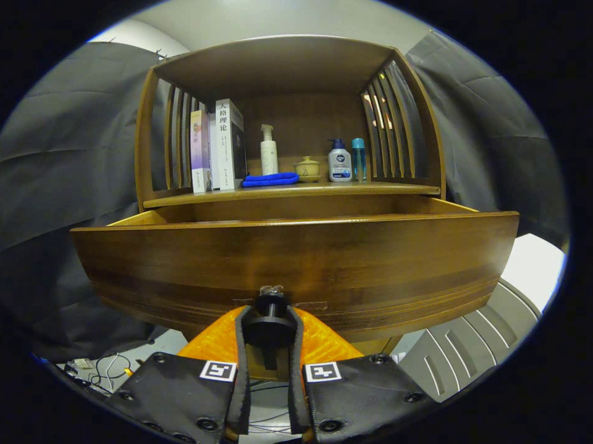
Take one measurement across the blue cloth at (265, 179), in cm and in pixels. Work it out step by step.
Real size ≈ 13.3 cm
Opposite edges: (242, 182), (298, 177)
Size in the image = √((298 − 242)² + (182 − 177)²) = 56 px
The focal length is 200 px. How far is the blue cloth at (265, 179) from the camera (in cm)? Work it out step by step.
Depth = focal length × real size ÷ size in the image = 200 × 13.3 ÷ 56 = 47.5 cm
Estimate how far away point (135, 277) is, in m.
0.157
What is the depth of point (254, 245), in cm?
13.4
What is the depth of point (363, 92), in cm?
45.2
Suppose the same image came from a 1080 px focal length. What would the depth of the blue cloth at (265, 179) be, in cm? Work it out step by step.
Depth = focal length × real size ÷ size in the image = 1080 × 13.3 ÷ 56 = 256.5 cm
